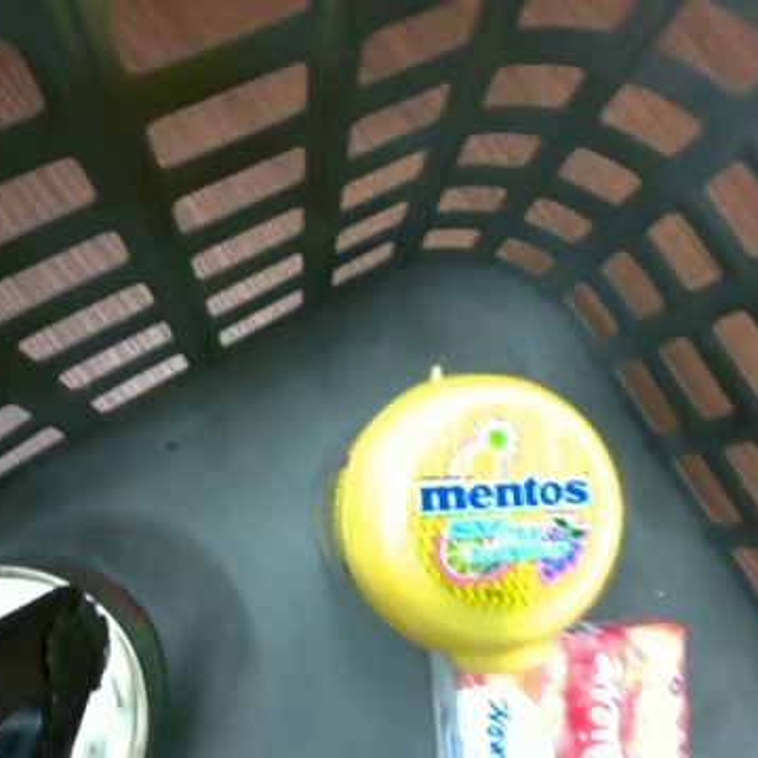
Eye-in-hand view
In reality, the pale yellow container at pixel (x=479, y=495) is 5.4cm wide.
